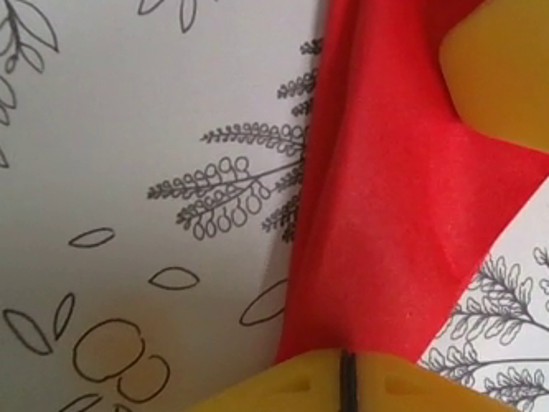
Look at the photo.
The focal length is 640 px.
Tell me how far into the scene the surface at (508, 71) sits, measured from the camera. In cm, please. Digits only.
8.3
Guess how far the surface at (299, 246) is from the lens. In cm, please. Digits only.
9.5
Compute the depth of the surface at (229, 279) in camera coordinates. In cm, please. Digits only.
9.2
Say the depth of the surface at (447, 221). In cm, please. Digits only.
10.1
